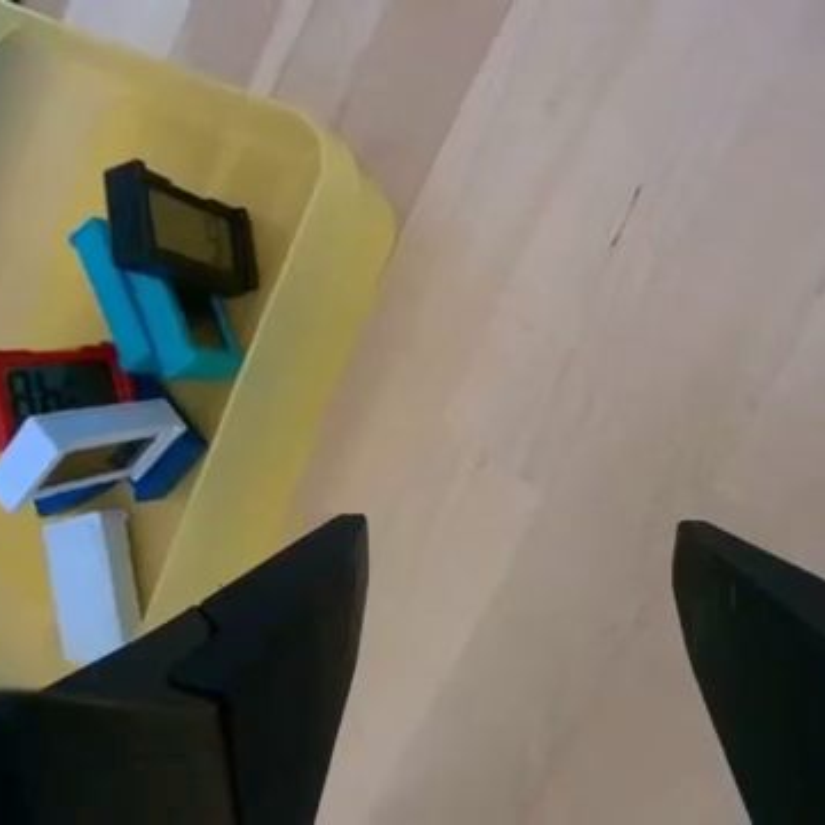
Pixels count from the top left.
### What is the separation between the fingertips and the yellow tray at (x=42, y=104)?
328 millimeters.

